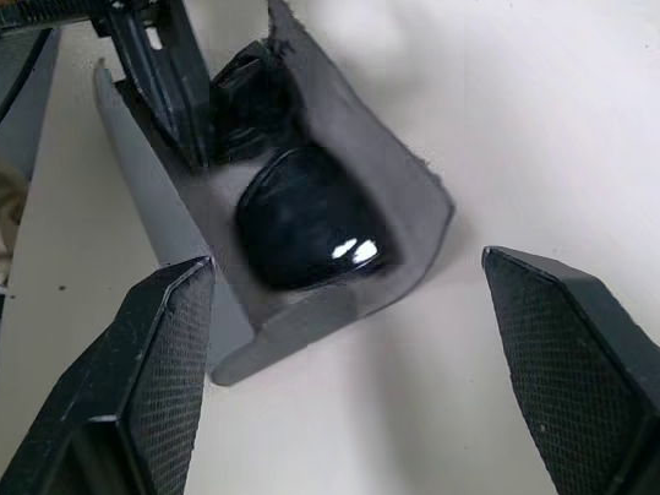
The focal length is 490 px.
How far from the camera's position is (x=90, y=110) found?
23.9 centimetres

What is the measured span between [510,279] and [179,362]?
6.1 centimetres

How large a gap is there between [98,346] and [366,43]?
0.252 meters

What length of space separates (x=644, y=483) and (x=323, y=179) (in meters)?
0.144

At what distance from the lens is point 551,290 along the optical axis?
78mm

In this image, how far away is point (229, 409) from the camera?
0.158 metres

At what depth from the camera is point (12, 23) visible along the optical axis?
0.163m

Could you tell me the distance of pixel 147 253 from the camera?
0.628 ft

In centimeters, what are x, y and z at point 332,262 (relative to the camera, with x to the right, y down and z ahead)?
(0.1, 0.6, 17.5)

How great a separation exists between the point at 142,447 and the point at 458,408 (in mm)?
122

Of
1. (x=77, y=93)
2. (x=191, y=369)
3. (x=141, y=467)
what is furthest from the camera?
(x=77, y=93)

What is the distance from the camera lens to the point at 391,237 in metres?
0.181

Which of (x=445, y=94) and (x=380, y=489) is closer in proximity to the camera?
(x=380, y=489)

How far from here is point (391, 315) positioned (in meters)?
0.180

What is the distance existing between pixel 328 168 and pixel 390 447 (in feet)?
0.338

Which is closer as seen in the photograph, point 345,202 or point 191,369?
point 191,369

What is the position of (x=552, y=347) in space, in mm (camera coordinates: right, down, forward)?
(35, 16, 77)

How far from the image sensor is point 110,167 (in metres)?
0.216

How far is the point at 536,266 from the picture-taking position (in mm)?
85

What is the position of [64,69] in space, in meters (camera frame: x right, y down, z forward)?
(-0.146, -0.098, 0.258)

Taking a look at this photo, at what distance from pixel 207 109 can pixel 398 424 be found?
13.8 cm

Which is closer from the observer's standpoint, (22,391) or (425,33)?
(22,391)

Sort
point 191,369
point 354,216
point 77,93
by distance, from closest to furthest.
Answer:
1. point 191,369
2. point 354,216
3. point 77,93
